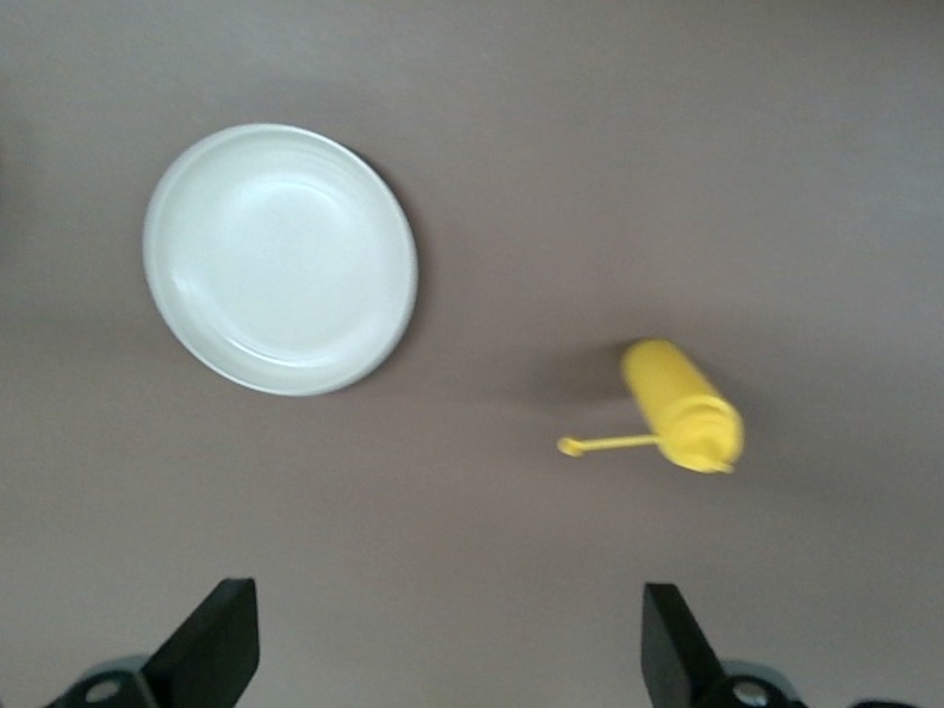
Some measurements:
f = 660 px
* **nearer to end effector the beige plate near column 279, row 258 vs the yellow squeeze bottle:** The yellow squeeze bottle
